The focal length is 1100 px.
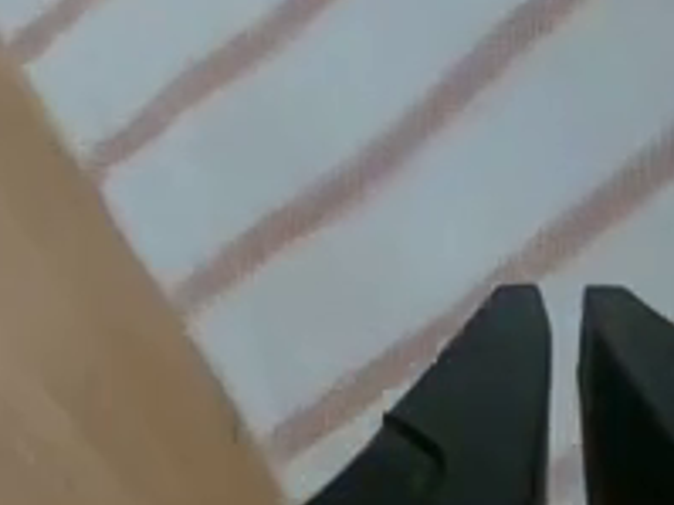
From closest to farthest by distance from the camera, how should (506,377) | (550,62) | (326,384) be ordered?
1. (506,377)
2. (550,62)
3. (326,384)

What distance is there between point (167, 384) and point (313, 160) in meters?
0.06

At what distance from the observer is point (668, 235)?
0.18 metres

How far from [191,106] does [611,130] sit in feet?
0.29

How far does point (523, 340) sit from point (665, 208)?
99 mm

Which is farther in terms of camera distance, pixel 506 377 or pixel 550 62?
pixel 550 62

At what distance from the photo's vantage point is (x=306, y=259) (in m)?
0.22

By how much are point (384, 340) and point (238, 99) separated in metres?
0.06

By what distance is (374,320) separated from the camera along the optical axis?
0.21 metres

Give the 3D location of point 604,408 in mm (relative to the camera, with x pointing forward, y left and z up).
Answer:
(91, -23, -13)

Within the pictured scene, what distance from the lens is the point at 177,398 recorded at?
246 mm

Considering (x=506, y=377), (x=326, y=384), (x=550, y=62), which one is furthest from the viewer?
(x=326, y=384)

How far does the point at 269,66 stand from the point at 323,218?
0.104ft

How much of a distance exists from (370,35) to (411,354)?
61 millimetres

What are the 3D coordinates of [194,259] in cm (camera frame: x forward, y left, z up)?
(23.5, 2.9, -0.1)

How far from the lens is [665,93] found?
0.18m

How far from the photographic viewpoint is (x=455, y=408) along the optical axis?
0.08 metres

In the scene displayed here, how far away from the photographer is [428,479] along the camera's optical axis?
67mm

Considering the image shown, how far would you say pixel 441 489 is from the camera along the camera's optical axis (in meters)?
0.07

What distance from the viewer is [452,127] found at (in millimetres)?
198

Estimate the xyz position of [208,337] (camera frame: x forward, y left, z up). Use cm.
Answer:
(23.7, 2.6, -1.7)

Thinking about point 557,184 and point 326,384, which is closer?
point 557,184
